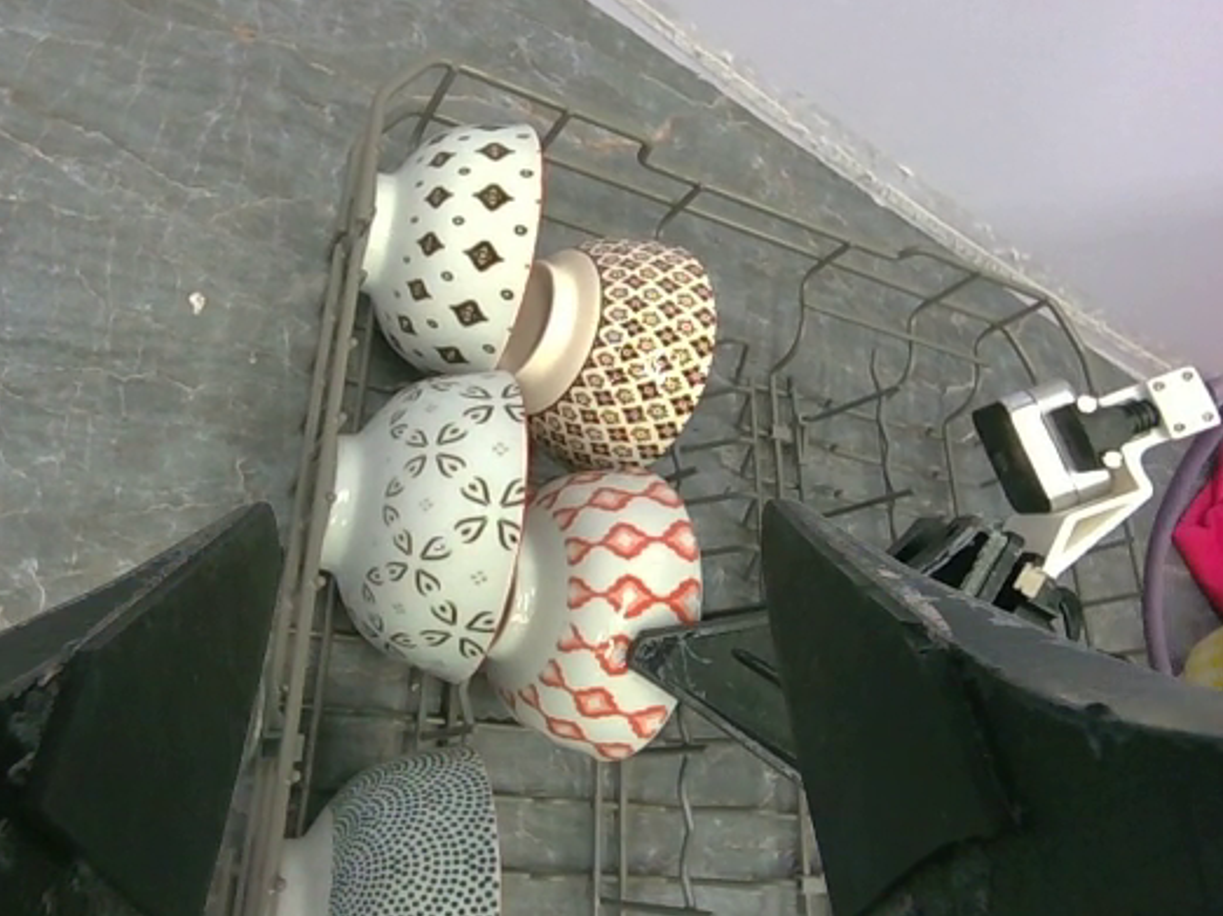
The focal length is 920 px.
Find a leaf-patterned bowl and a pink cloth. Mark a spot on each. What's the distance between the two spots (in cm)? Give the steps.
Leaf-patterned bowl: at (429, 486), depth ≈ 29.6 cm
Pink cloth: at (1221, 532), depth ≈ 68.6 cm
Gap across the image ≈ 56.2 cm
Depth gap = 68.6 - 29.6 = 39.0 cm
Total distance = √(gap across the image² + depth gap²) = √(56.2² + 39.0²) = 68.4 cm
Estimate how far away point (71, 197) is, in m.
0.394
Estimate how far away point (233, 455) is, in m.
0.386
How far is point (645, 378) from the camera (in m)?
0.364
